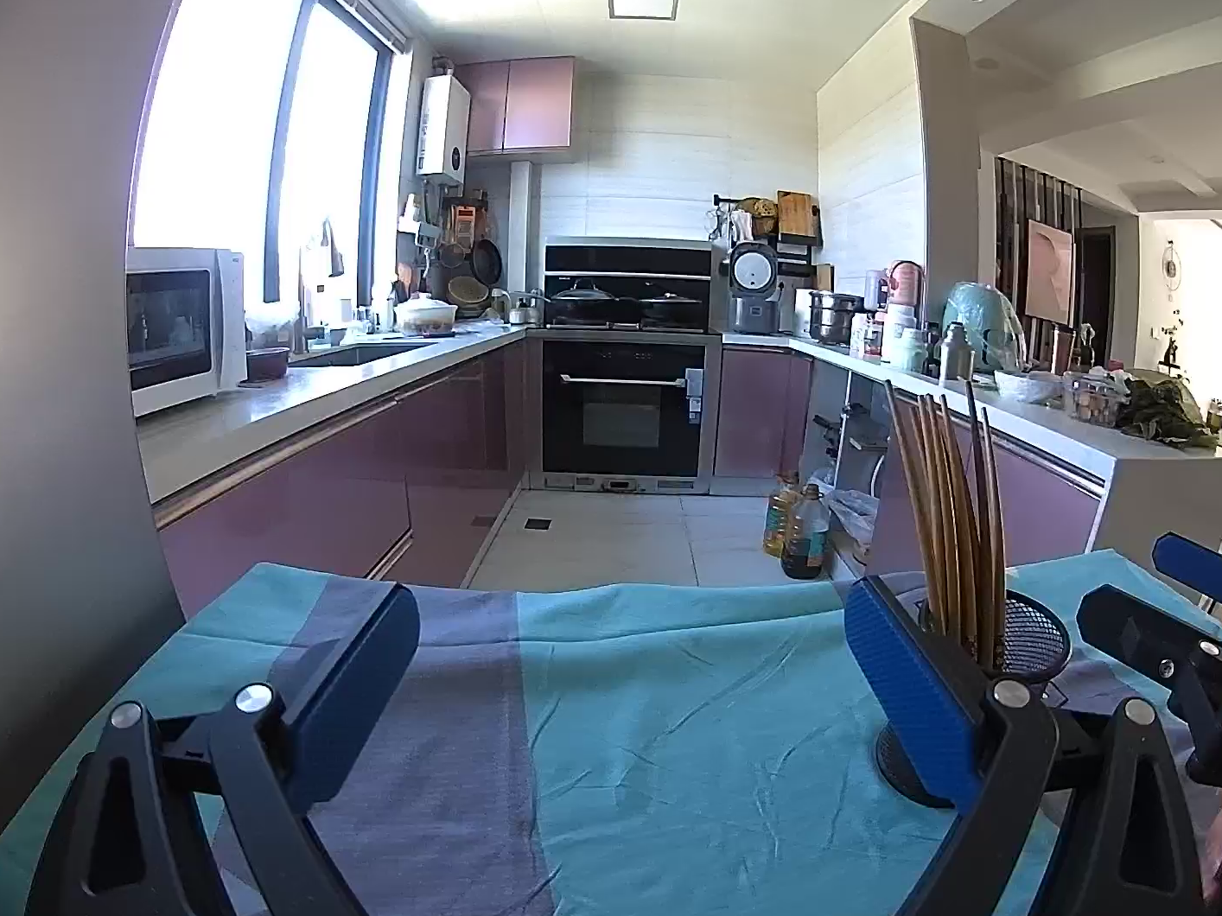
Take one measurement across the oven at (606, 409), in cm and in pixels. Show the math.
Physical size: about 83.7 cm
Edges: (539, 408), (714, 413)
Size in pixels = sqrt((714 - 539)^2 + (413 - 408)^2) = 175 px
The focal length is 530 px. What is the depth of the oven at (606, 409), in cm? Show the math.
Depth = focal length * physical size / size in pixels = 530 * 83.7 / 175 = 253.5 cm
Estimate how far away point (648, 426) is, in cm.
254.9
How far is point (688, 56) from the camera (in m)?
2.276
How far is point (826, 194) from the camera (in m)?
2.582
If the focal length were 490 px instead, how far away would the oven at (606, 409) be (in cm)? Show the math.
Depth = focal length * physical size / size in pixels = 490 * 83.7 / 175 = 234.4 cm
